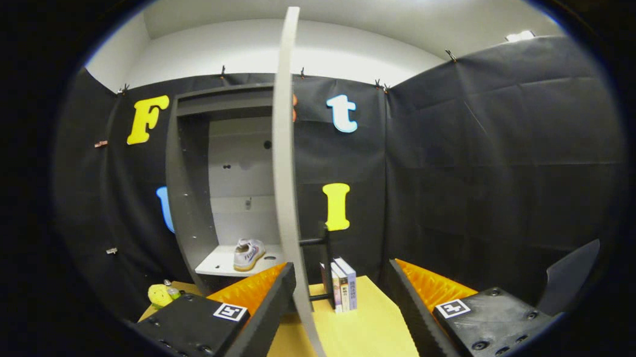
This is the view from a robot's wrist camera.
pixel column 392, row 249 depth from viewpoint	40 inches.
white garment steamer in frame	No.
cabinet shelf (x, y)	column 216, row 264
